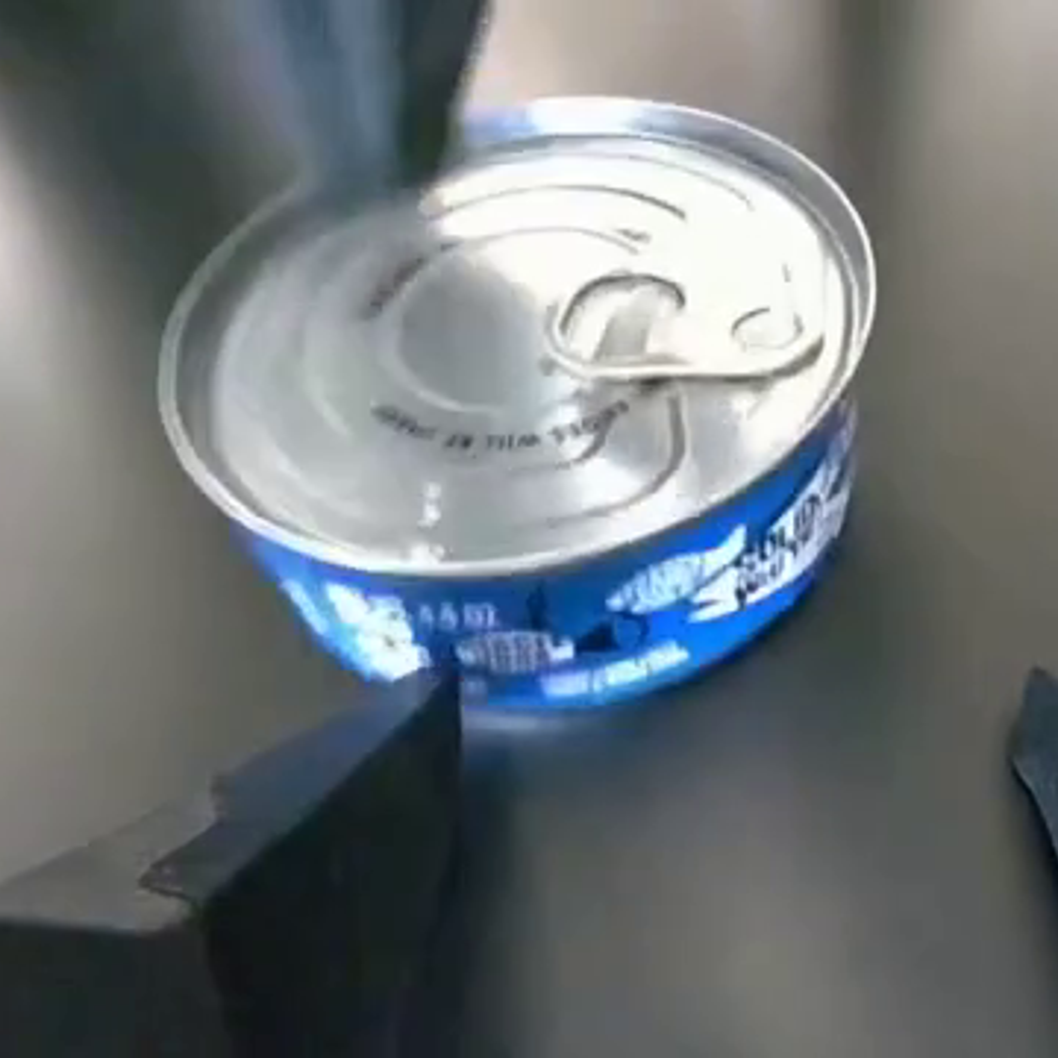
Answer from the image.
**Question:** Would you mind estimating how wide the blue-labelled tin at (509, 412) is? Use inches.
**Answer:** about 2.9 inches

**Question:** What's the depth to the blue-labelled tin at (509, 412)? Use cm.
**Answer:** about 10.0 centimetres

